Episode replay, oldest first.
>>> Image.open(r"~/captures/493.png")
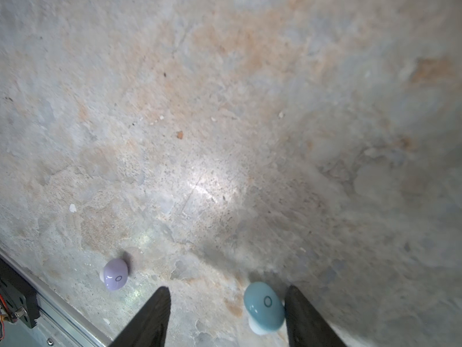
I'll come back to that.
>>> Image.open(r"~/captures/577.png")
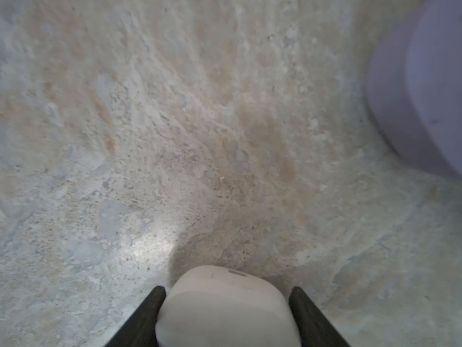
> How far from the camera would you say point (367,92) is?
About 8.3 centimeters from the camera.
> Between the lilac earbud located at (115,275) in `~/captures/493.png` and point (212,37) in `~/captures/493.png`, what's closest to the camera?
Pretty sure it's point (212,37) in `~/captures/493.png`.
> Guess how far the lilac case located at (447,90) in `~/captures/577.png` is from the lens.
The camera is 6.2 centimeters from the lilac case located at (447,90) in `~/captures/577.png`.
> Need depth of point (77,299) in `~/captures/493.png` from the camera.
It's about 18.3 centimeters away.
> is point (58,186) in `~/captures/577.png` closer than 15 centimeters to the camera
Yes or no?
yes
